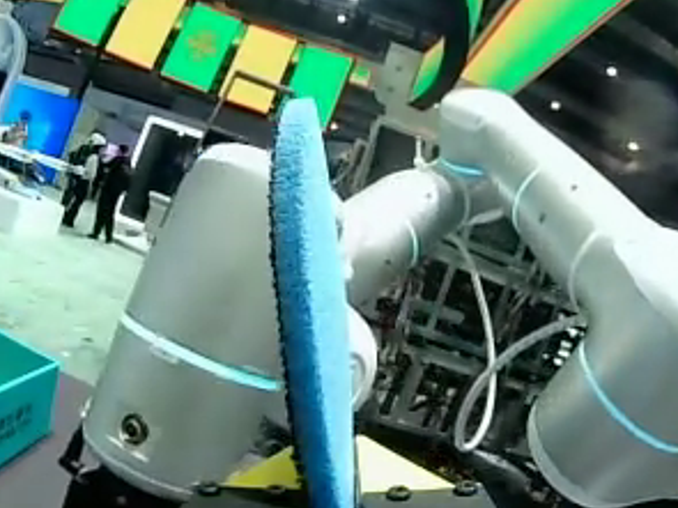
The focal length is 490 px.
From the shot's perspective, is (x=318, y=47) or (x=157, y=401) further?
(x=318, y=47)

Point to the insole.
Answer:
(316, 472)

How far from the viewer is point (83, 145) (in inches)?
244.32

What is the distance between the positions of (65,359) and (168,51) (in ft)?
17.766

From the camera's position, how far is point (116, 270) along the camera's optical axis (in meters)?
5.427

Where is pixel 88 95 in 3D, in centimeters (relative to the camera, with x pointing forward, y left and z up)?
(645.7, 383.6, 242.0)

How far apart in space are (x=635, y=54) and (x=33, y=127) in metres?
8.109

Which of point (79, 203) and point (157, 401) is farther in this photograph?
point (79, 203)

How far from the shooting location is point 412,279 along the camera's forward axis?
236.7cm

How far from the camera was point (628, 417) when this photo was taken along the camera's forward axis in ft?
0.853

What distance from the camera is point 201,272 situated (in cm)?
22.6

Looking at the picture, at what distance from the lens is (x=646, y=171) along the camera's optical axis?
21.177 feet

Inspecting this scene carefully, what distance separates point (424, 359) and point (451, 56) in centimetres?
475.9

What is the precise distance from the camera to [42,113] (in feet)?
19.089

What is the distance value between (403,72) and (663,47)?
3.672m

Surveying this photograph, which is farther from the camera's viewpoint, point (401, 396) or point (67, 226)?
point (67, 226)

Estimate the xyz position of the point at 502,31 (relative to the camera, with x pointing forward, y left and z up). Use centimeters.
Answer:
(510.4, -190.1, 265.1)

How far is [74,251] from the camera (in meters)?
5.474
